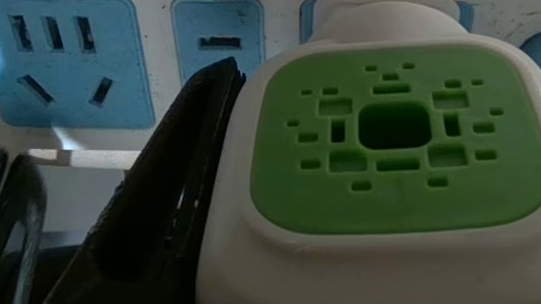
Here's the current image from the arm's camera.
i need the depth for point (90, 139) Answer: 151 millimeters
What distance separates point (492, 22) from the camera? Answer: 123 millimeters
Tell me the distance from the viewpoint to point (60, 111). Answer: 146 millimeters
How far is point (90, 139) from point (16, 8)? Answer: 34 millimeters
